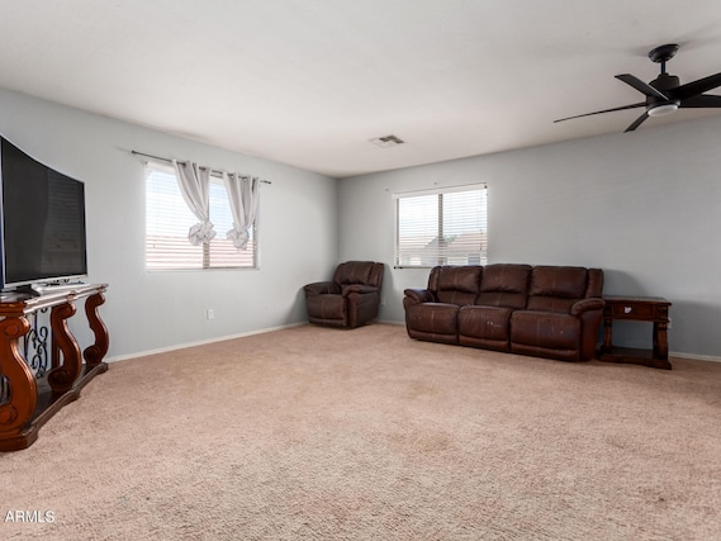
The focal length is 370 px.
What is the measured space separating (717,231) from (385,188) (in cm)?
411

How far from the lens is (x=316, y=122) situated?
153 inches

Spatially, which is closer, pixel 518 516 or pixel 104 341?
pixel 518 516

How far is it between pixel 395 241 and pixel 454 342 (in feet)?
6.95

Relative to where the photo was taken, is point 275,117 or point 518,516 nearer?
point 518,516

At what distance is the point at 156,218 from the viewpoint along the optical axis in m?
4.19

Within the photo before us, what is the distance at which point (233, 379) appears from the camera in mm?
3147

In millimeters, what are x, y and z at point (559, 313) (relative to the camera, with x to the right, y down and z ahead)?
(2096, 453, 3817)

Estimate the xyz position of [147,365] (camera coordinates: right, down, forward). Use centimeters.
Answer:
(-204, 92, 362)

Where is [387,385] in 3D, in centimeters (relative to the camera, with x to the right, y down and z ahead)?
(22, 92, 294)

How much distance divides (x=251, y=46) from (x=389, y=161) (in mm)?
3154

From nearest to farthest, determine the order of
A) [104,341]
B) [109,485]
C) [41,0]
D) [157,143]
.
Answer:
[109,485], [41,0], [104,341], [157,143]

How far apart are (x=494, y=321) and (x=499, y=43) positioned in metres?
2.64

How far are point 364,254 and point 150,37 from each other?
431 cm

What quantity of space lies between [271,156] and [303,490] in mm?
4496

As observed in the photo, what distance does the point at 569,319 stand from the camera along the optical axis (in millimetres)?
3570

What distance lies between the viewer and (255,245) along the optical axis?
5.21 m

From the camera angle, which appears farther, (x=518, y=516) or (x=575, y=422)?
(x=575, y=422)

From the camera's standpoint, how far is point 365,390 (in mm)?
2826

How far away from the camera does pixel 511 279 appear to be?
4.52 m

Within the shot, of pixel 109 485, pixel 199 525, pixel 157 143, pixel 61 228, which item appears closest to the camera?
pixel 199 525

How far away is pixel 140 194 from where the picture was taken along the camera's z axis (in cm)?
401

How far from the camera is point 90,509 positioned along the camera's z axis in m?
1.50
